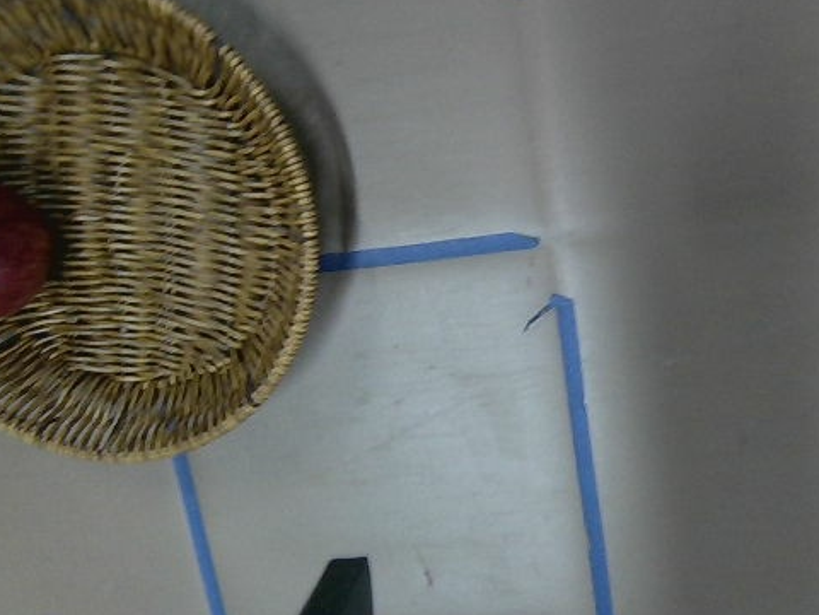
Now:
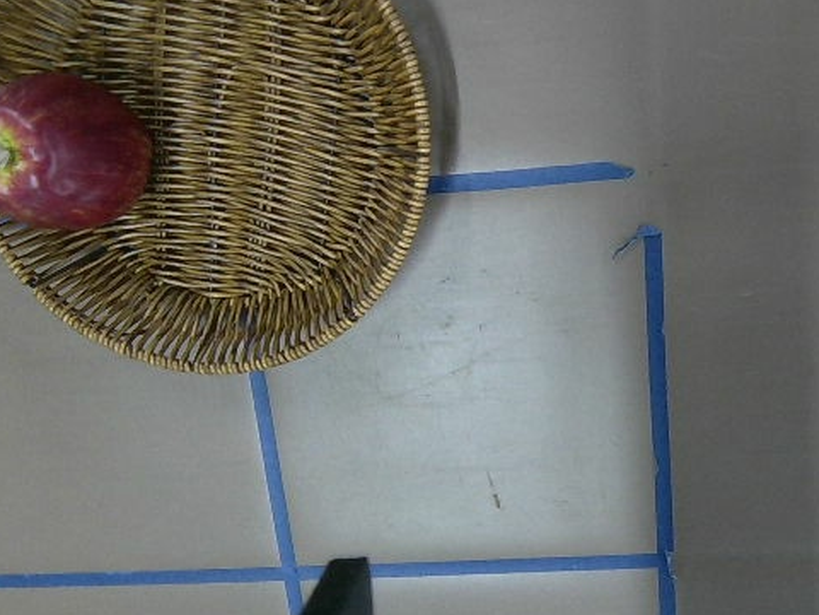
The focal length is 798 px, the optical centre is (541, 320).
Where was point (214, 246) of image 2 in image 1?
[124, 331]
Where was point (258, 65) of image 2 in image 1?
[151, 151]
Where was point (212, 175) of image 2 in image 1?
[116, 260]
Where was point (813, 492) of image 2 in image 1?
[752, 564]
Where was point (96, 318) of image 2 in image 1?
[7, 408]
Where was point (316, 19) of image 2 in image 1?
[203, 103]
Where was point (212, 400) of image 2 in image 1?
[137, 483]
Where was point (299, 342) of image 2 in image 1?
[206, 426]
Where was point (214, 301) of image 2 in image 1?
[127, 386]
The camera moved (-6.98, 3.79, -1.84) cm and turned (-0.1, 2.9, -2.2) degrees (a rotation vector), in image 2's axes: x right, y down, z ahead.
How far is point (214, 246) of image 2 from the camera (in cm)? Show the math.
Match in image 1: (124, 331)
Lens distortion: small
With the camera's turn undone = (124, 331) rotated by (0.1, -2.9, 2.2) degrees = (71, 313)
Parallax in x = 71 - 214 = -143 px
Pixels from centre = 71 - 541 = -470 px
Depth = (focal length * move right - pixels from centre * move ahead) / parallax = (798 * (-6.98) - (-470) * (-1.84)) / (-143) = (-5570.04 - 864.8) / (-143) = -6434.84 / (-143) = 45.0 cm
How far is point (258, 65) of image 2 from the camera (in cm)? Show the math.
Match in image 1: (151, 151)
Lens distortion: small
With the camera's turn undone = (151, 151) rotated by (0.1, -2.9, 2.2) degrees = (107, 129)
Parallax in x = 107 - 258 = -151 px
Pixels from centre = 107 - 541 = -434 px
Depth = (focal length * move right - pixels from centre * move ahead) / parallax = (798 * (-6.98) - (-434) * (-1.84)) / (-151) = (-5570.04 - 798.56) / (-151) = -6368.6 / (-151) = 42.2 cm
